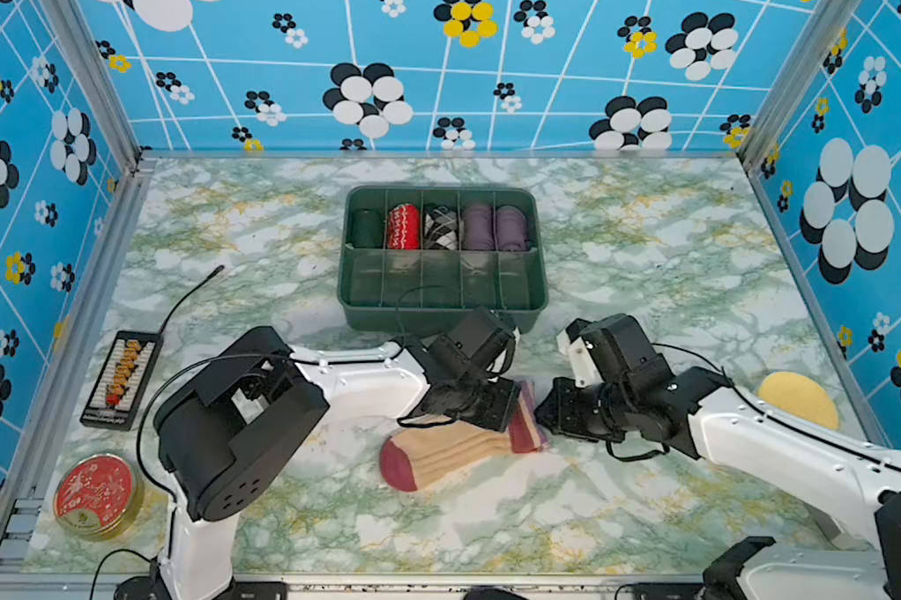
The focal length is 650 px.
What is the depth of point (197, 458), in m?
0.487
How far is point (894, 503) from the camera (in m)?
0.445
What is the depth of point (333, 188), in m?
1.179
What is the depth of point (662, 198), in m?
1.157
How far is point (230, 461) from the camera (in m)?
0.484
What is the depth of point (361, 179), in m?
1.190
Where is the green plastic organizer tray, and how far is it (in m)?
(480, 291), 1.044 m
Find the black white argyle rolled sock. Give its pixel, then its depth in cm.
(439, 222), 104.0 cm
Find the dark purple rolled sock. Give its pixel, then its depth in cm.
(511, 223), 104.2 cm
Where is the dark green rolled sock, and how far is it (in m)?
(367, 224), 1.057 m
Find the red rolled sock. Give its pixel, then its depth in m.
(405, 220), 1.054 m
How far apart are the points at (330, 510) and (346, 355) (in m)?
0.348
